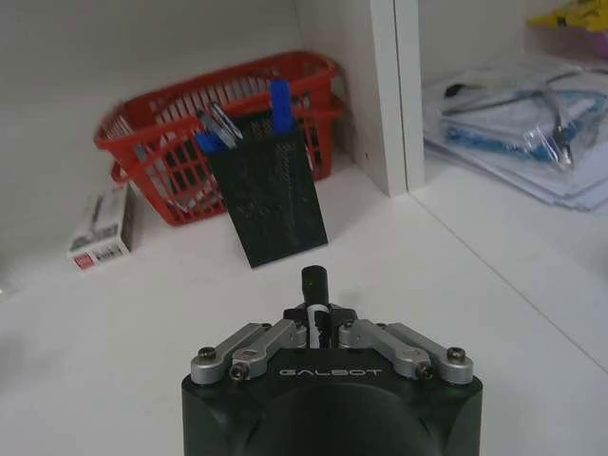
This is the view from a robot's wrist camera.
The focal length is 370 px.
The red basket located at 156,143 has a depth from the camera of 34.1 cm.
The distance from the red basket located at 156,143 to the spot at pixel 571,276 is 34.4 cm.
The segment joining the spot at pixel 83,132 and the spot at pixel 159,57 has a length of 14.0 cm.
Comparing the spot at pixel 162,339 with the spot at pixel 357,175, the nearer to the camera is the spot at pixel 162,339.
In the real scene, the spot at pixel 357,175 and the spot at pixel 162,339 are separated by 25.9 cm, point to point.
The distance of the spot at pixel 74,67 from the spot at pixel 161,153 is about 21.7 cm.
